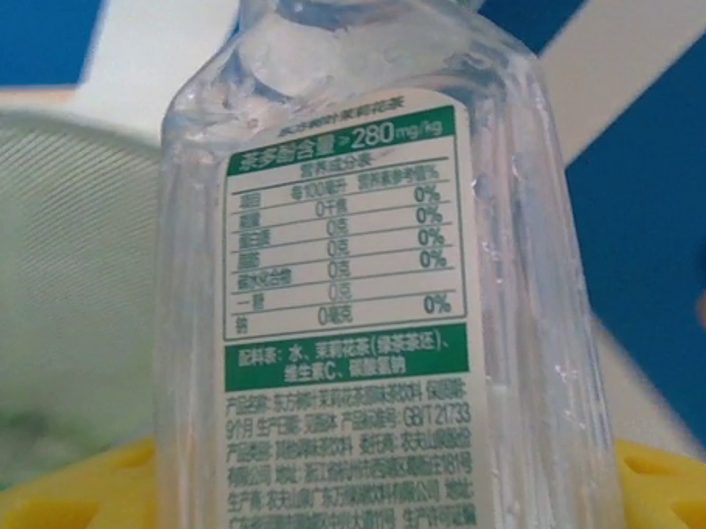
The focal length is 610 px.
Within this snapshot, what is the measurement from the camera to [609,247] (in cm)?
66.0

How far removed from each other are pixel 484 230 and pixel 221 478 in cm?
4.3

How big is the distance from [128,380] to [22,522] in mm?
356

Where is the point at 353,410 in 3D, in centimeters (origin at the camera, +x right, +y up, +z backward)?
(0.0, -1.7, -7.1)

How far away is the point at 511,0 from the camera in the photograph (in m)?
0.67

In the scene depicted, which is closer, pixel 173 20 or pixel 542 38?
pixel 173 20

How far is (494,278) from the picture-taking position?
7.0cm

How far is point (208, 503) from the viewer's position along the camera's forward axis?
0.07 m

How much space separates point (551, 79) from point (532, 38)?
5.2 centimetres

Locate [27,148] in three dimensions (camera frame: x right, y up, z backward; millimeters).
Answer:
(-146, 52, -279)

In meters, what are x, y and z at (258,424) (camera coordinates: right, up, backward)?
(-0.011, -0.019, -0.074)

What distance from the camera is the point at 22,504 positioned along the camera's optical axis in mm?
74

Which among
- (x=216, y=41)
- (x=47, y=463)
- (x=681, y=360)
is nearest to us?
(x=47, y=463)

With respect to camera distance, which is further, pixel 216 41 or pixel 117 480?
pixel 216 41

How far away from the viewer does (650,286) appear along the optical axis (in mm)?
640

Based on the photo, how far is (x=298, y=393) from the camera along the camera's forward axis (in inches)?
2.90

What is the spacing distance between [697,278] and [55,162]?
1.932ft

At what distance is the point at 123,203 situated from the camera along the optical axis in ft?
1.04

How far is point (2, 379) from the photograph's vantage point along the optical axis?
15.80 inches

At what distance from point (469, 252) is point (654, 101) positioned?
0.62 meters

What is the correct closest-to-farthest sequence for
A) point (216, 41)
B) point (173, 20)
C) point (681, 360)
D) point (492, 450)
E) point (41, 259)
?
point (492, 450) → point (41, 259) → point (173, 20) → point (216, 41) → point (681, 360)

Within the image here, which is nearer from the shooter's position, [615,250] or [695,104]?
[695,104]

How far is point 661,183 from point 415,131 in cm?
61.9
